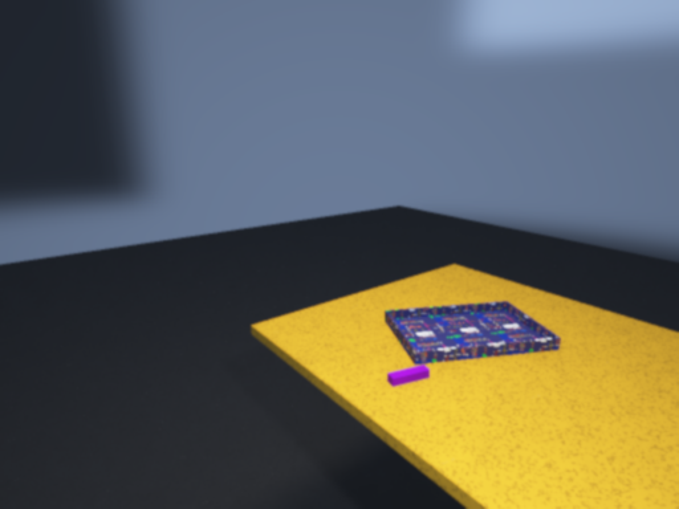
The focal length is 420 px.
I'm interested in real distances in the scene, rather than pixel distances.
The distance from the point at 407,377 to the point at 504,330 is 380mm.
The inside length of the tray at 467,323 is 367mm.
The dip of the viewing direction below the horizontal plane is 17°.
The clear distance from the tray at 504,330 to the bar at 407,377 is 32mm.
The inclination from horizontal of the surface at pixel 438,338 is 0°.
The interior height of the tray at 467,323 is 28mm.
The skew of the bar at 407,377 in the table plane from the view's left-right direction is 23°.
